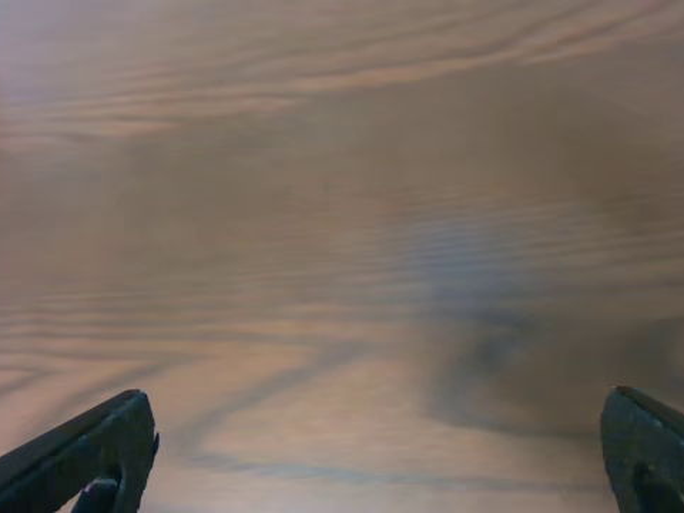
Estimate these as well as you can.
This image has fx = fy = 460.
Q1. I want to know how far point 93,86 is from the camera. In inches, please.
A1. 15.7 inches

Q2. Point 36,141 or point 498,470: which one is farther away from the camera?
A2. point 36,141

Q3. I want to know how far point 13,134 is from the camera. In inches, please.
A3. 15.7 inches

